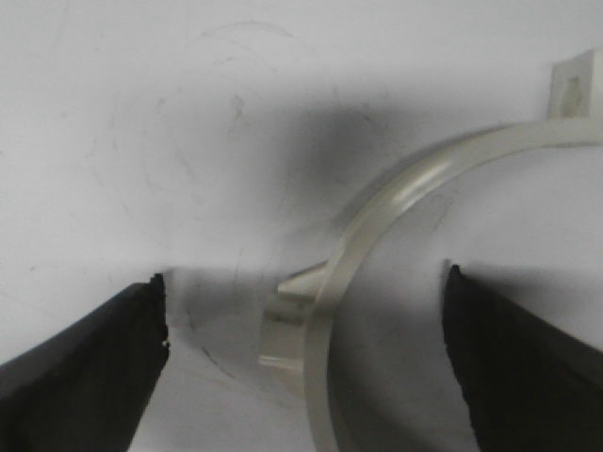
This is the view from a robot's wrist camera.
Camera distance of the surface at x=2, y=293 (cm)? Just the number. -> 13.5
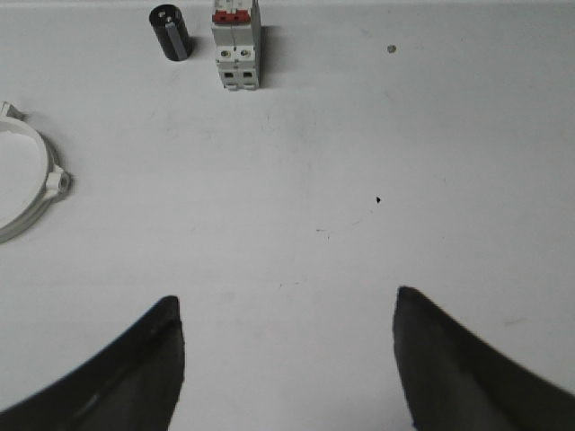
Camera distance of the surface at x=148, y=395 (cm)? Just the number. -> 8.7
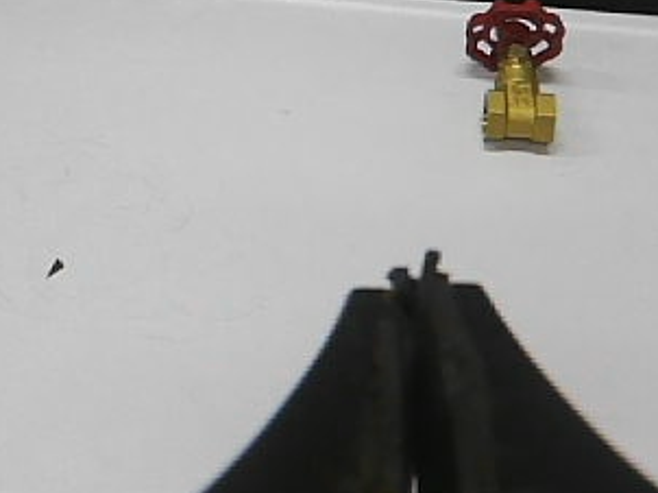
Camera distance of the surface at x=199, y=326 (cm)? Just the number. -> 43.3
